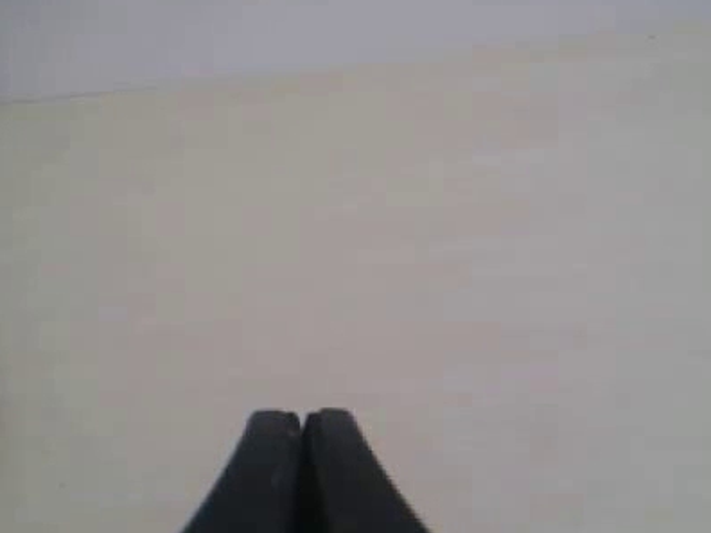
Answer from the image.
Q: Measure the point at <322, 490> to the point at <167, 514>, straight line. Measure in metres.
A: roughly 0.276 metres
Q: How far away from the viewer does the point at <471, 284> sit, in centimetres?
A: roughly 46.0 centimetres
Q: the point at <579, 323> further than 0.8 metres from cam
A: no
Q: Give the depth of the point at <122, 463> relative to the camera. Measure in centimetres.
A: roughly 37.2 centimetres
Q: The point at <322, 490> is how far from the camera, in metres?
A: roughly 0.095 metres
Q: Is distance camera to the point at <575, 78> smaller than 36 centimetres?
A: no
